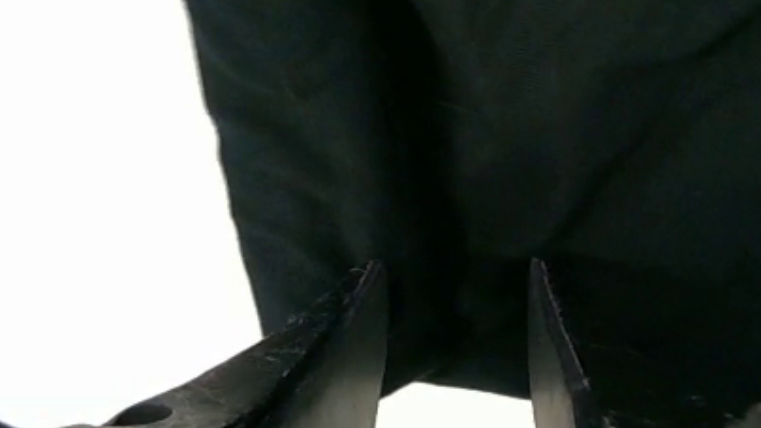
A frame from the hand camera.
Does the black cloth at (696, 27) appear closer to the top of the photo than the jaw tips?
yes
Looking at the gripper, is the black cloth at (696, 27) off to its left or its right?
right
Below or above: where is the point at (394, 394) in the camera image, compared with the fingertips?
below
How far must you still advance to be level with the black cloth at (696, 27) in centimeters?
around 1.5 cm
